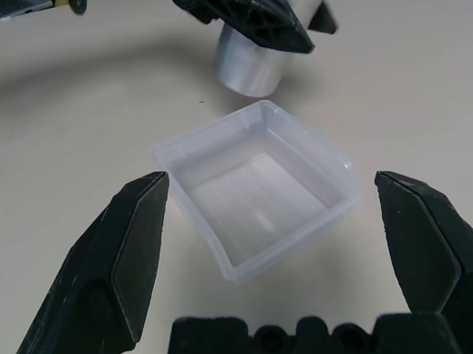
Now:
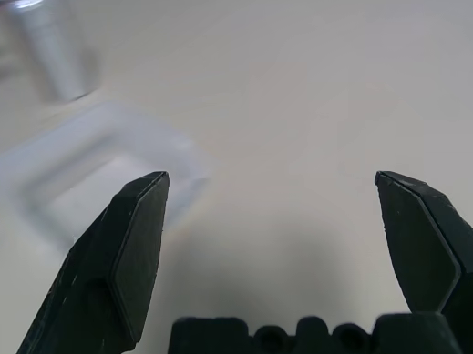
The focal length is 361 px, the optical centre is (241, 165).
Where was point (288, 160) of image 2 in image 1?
hidden
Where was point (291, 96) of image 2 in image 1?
[447, 123]
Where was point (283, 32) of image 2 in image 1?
[442, 45]
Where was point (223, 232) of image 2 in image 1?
[363, 262]
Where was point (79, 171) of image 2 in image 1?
[222, 160]
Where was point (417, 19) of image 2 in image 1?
out of view
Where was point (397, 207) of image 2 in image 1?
on the gripper
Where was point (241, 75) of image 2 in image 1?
[391, 88]
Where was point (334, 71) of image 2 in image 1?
out of view
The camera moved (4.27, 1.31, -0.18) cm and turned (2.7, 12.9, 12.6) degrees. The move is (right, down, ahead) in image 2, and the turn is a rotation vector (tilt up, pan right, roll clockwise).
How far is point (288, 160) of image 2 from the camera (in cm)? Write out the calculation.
Match in image 1: hidden, so can't triangulate
Depth by eye ~ 24.5 cm
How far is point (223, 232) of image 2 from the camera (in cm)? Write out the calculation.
Match in image 1: (363, 262)
Lens distortion: small
With the camera's turn undone = (363, 262) rotated by (-2.7, -12.9, -12.6) degrees = (298, 255)
Disparity in x = 298 - 223 = 75 px
Pixels from centre = 298 - 241 = 57 px
Depth = (focal length * move right - pixels from centre * move ahead) / disparity = (361 * 4.27 - 57 * (-0.18)) / 75 = (1541.47 - (-10.26)) / 75 = 1551.73 / 75 = 20.7 cm
